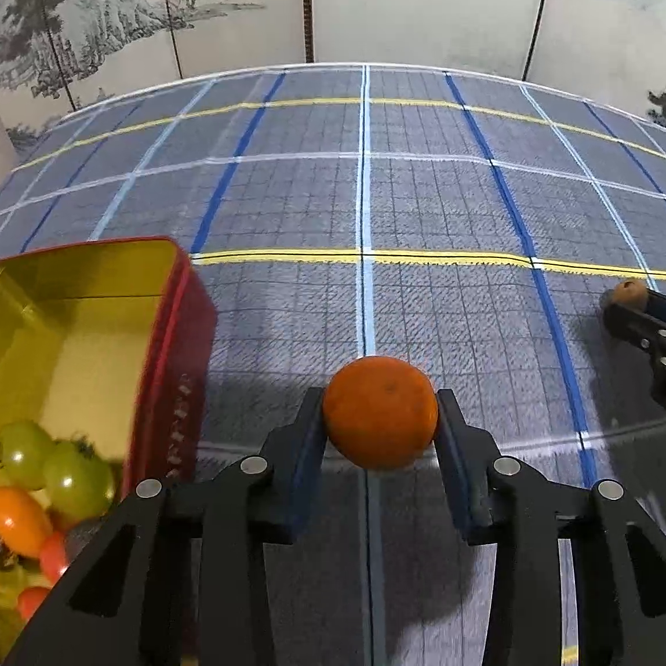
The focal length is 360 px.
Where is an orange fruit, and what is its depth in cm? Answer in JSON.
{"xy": [378, 405], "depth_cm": 9.8}
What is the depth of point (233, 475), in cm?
7.0
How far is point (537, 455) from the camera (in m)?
0.14
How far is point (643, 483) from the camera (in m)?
0.13
